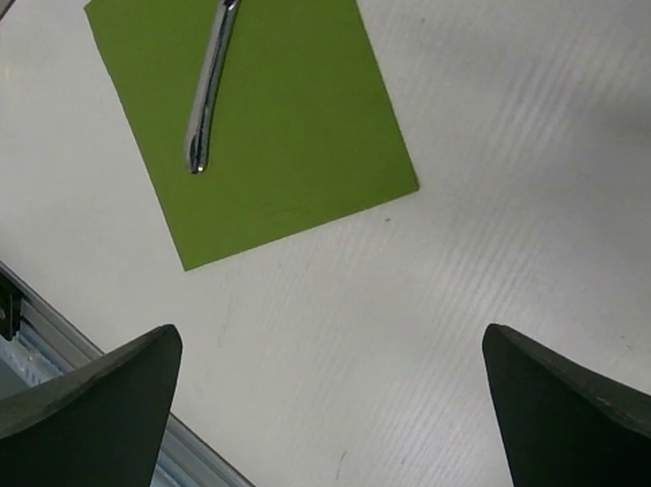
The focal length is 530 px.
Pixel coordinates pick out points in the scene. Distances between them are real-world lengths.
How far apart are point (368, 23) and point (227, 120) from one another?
0.363 feet

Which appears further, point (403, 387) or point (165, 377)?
point (403, 387)

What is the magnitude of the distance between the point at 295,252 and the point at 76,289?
26.1cm

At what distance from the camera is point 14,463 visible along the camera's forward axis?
0.241ft

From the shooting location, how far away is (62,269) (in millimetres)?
487

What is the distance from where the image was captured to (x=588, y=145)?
0.23m

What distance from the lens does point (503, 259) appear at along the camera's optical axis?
26.3cm

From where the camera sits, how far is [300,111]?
0.31 m

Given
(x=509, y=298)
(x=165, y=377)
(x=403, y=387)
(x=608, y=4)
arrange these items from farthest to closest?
(x=403, y=387)
(x=509, y=298)
(x=608, y=4)
(x=165, y=377)

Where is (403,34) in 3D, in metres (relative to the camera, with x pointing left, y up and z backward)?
(-0.038, 0.103, -0.265)

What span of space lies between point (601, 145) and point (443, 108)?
74 mm

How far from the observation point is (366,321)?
31.6 centimetres

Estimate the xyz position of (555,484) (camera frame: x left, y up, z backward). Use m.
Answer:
(-0.045, -0.048, -0.100)

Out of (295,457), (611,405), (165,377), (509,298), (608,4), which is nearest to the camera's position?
(611,405)

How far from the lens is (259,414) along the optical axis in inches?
15.33

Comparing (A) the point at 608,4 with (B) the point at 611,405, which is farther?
(A) the point at 608,4

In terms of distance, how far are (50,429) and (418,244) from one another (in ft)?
0.74

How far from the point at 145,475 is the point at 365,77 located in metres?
0.22

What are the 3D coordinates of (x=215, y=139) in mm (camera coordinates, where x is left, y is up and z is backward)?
(71, 67, -346)

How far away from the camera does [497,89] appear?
0.25 metres

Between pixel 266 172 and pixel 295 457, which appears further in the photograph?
pixel 295 457

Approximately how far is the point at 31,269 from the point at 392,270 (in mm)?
394

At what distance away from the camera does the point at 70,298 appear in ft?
1.62
